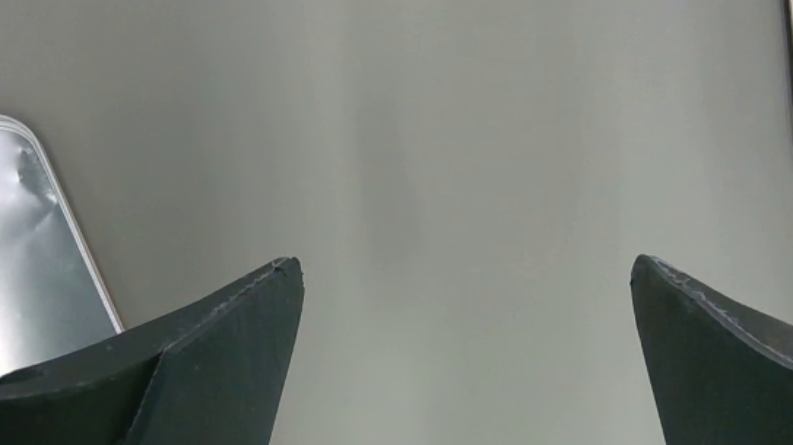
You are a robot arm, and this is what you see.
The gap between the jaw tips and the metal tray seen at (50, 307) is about 23.7 centimetres.
